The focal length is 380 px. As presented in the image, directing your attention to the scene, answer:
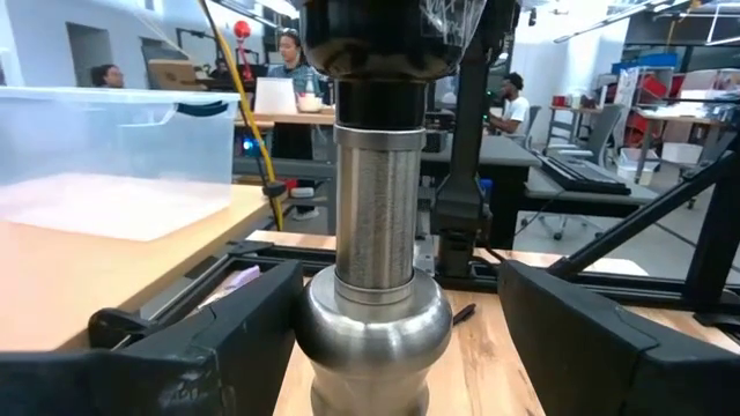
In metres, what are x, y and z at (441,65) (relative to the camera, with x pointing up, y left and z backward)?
(0.028, -0.013, -0.071)

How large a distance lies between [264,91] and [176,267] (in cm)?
181.6

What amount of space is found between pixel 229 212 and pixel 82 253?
28.6 centimetres

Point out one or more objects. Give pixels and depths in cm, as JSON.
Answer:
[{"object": "metal post", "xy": [375, 231], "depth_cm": 8.2}]

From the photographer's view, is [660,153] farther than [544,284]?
Yes

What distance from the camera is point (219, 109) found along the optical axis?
73.7 cm

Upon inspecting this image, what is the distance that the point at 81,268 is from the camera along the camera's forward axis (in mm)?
573

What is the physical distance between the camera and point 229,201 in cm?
88.0

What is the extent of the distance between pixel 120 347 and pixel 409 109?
1.652 ft

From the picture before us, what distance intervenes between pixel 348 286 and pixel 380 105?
42 millimetres

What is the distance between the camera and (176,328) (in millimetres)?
64

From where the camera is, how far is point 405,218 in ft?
0.273

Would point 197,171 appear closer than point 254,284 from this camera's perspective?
No

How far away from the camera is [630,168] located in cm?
379.5

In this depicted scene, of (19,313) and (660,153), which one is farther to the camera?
(660,153)

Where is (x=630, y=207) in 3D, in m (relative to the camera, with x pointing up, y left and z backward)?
(0.010, -0.597, -0.862)

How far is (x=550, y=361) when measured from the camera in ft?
0.267

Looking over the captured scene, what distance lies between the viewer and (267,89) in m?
2.183
